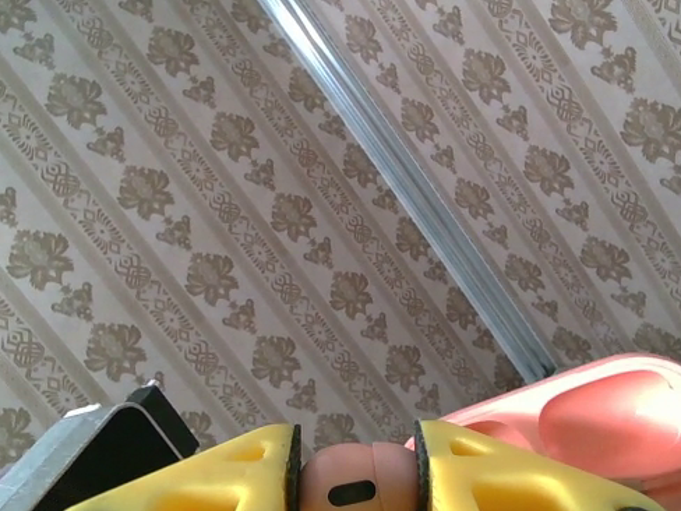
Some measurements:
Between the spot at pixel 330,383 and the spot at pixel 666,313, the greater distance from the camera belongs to the spot at pixel 330,383.
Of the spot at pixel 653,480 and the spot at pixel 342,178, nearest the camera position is the spot at pixel 653,480.
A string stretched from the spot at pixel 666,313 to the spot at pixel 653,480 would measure 25.7in.
